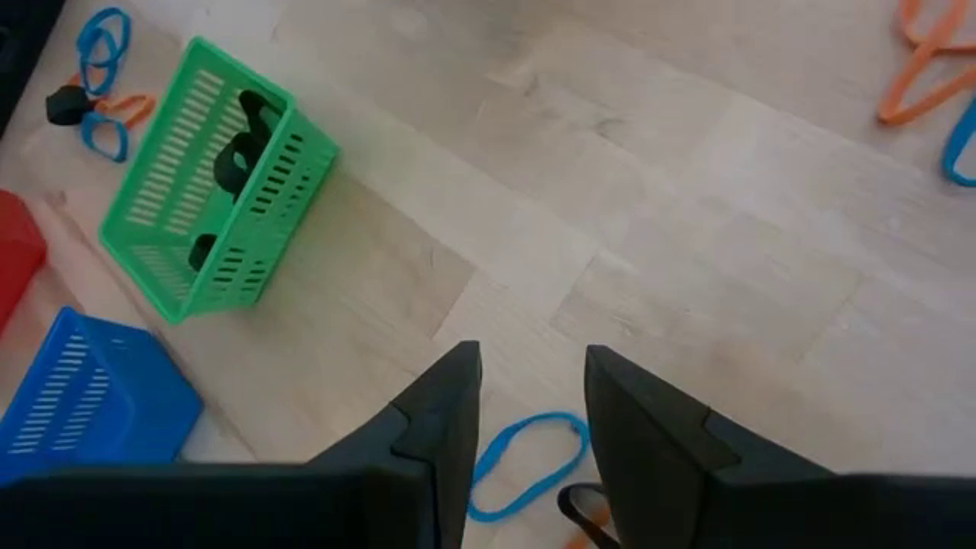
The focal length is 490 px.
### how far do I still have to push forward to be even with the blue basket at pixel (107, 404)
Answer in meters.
0.230 m

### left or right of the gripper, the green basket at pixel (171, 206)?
Left

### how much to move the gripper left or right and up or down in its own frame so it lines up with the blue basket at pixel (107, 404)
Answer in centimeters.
31.4 cm left / 17.4 cm down

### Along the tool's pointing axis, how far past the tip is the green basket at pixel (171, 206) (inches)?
9.8 in

